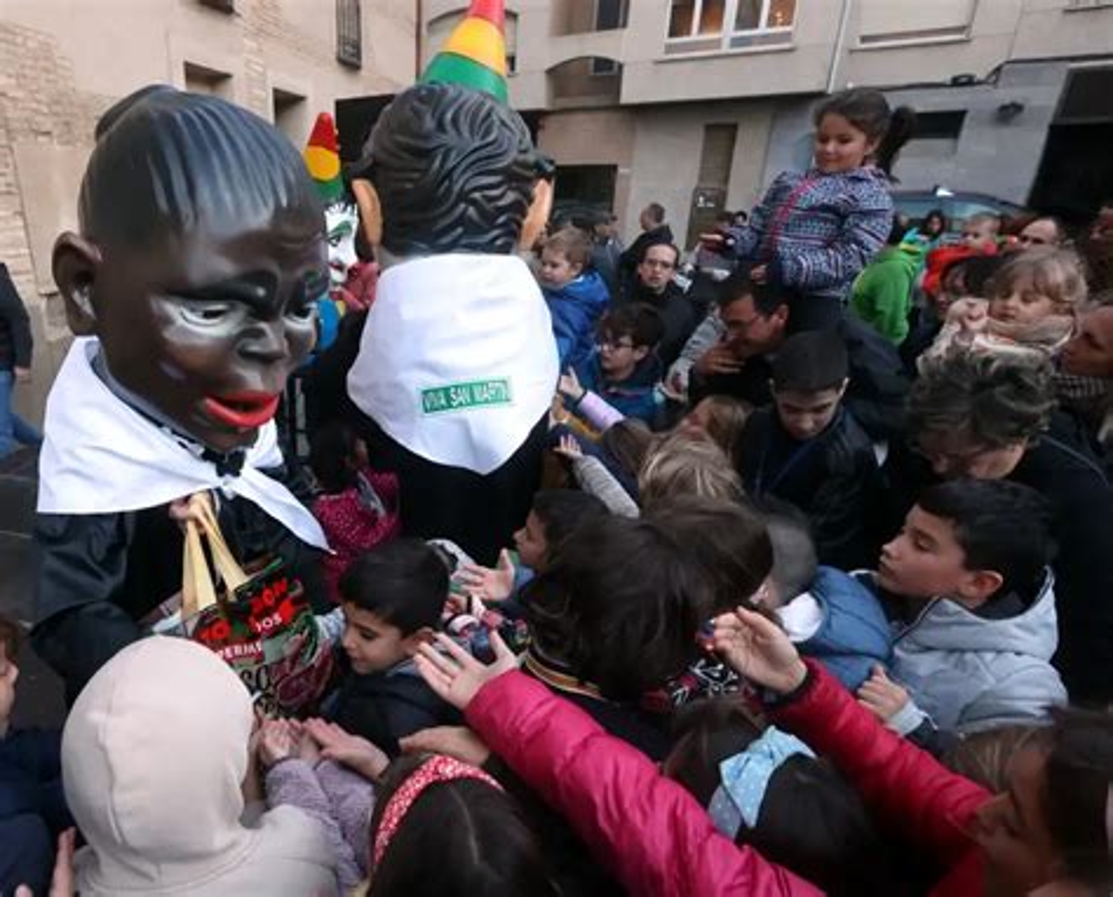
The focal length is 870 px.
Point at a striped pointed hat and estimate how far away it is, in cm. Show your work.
Location: (325, 160)
Endpoints: (320, 116), (329, 203)
Size in the image = sqrt((329 - 320)^2 + (203 - 116)^2) = 87 px
Physical size ≈ 31.8 cm
Distance = focal length * physical size / size in the image = 870 * 31.8 / 87 = 318.0 cm
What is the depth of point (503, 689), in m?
1.306
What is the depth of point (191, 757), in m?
1.133
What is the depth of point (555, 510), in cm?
181.9
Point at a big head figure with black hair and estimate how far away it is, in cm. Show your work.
Location: (174, 367)
Endpoints: (71, 696), (221, 104)
Size in the image = sqrt((221 - 71)^2 + (696 - 104)^2) = 611 px
Physical size ≈ 95.0 cm
Distance = focal length * physical size / size in the image = 870 * 95.0 / 611 = 135.3 cm
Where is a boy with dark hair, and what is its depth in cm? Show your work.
Location: (968, 611)
Endpoints: (954, 729), (985, 480)
Size in the image = sqrt((985 - 954)^2 + (729 - 480)^2) = 251 px
Physical size ≈ 46.9 cm
Distance = focal length * physical size / size in the image = 870 * 46.9 / 251 = 162.6 cm
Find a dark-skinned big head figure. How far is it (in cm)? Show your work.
Location: (196, 261)
Endpoints: (167, 88), (219, 449)
Size in the image = sqrt((219 - 167)^2 + (449 - 88)^2) = 365 px
Physical size ≈ 54.8 cm
Distance = focal length * physical size / size in the image = 870 * 54.8 / 365 = 130.6 cm
